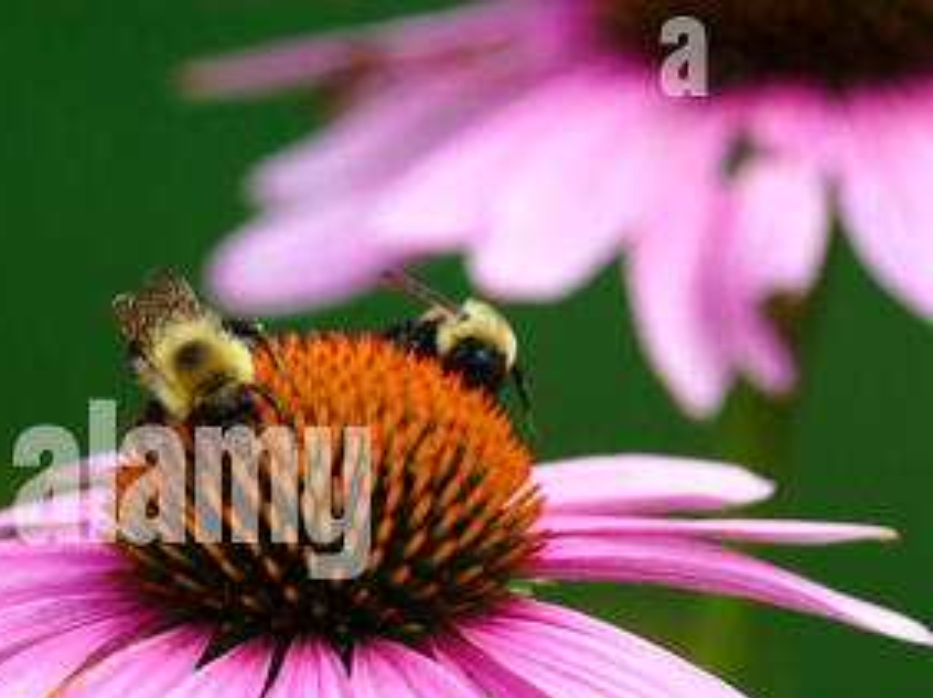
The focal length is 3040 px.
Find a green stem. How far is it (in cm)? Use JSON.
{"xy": [739, 633], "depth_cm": 25.5}
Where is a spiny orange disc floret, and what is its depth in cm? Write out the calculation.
Location: (339, 497)
Opposite edges: (124, 530), (527, 474)
Size in pixels = sqrt((527 - 124)^2 + (530 - 474)^2) = 407 px
Real size ≈ 3.2 cm
Distance = focal length * real size / size in pixels = 3040 * 3.2 / 407 = 23.9 cm
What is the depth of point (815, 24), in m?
0.333
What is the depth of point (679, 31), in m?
0.340
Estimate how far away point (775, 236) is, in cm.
29.3
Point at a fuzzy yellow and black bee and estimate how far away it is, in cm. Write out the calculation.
Location: (193, 355)
Opposite edges: (120, 296), (282, 415)
Size in pixels = sqrt((282 - 120)^2 + (415 - 296)^2) = 201 px
Real size ≈ 1.6 cm
Distance = focal length * real size / size in pixels = 3040 * 1.6 / 201 = 24.2 cm
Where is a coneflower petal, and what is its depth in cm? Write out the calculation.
Location: (712, 527)
Opposite edges: (537, 524), (894, 534)
Size in pixels = sqrt((894 - 537)^2 + (534 - 524)^2) = 357 px
Real size ≈ 2.7 cm
Distance = focal length * real size / size in pixels = 3040 * 2.7 / 357 = 23.0 cm
